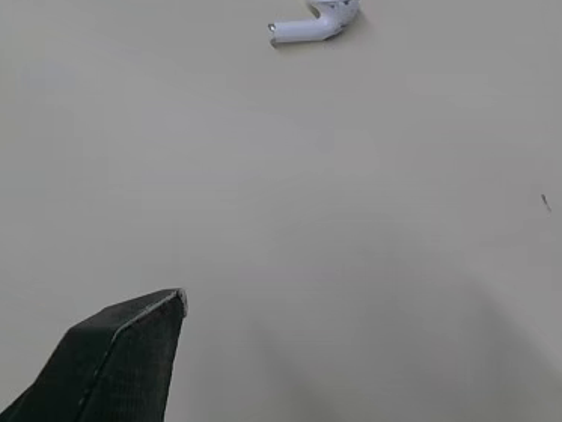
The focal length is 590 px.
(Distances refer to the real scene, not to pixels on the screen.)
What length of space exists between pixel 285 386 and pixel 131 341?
0.070 m

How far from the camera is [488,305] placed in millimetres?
146

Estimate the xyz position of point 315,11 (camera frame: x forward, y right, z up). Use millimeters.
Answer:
(180, 11, 60)

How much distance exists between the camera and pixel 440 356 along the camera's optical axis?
0.143m

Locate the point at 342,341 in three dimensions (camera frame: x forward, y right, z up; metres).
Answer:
(0.146, 0.015, -0.033)

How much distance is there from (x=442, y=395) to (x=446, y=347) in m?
0.012

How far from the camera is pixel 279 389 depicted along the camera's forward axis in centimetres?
13.9

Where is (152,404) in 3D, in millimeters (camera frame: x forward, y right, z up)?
(86, -18, -28)

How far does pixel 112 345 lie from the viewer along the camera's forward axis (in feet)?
0.237

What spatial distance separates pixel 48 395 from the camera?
0.066m

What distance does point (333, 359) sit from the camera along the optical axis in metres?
0.144

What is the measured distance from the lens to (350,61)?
0.176 meters

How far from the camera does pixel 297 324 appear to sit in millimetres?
146

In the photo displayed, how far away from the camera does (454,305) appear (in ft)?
0.484
